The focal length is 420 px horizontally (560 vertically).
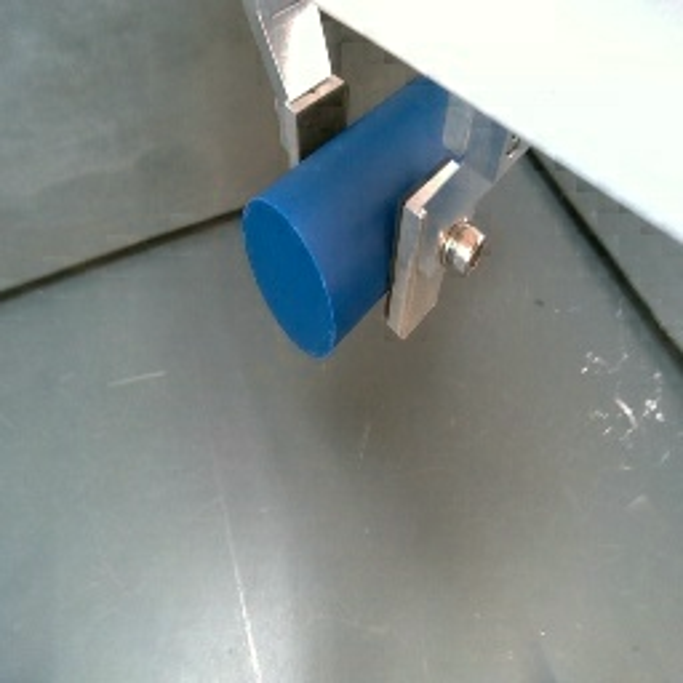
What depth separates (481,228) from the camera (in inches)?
10.73

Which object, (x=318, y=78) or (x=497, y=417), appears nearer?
(x=318, y=78)

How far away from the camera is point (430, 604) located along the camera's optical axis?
0.180m

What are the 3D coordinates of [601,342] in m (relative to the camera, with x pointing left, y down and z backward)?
(-0.154, -0.001, -0.237)

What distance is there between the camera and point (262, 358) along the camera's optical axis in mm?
229

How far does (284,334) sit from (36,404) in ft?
0.433

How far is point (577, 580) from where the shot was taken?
0.605 feet

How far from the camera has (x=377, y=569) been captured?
18.6 cm

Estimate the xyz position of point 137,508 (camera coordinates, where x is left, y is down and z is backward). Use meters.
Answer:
(0.092, 0.058, -0.195)

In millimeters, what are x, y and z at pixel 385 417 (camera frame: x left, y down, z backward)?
(-27, 28, -216)

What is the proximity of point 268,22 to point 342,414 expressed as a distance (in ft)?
0.453

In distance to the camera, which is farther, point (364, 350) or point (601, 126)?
point (364, 350)

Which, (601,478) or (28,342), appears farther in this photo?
(28,342)

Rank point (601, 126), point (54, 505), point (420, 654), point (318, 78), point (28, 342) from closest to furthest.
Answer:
point (601, 126), point (318, 78), point (420, 654), point (54, 505), point (28, 342)

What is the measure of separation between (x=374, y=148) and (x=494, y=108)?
0.205 feet

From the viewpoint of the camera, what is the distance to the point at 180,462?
20.5 cm

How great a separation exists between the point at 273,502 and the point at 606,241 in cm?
23.2

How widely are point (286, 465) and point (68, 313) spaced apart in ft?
0.484

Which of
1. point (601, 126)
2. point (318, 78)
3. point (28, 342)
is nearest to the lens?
point (601, 126)

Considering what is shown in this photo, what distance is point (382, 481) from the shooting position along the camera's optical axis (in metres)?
0.202

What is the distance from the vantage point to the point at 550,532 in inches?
7.60

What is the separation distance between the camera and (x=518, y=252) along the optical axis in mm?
265

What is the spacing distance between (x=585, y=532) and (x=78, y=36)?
322 mm
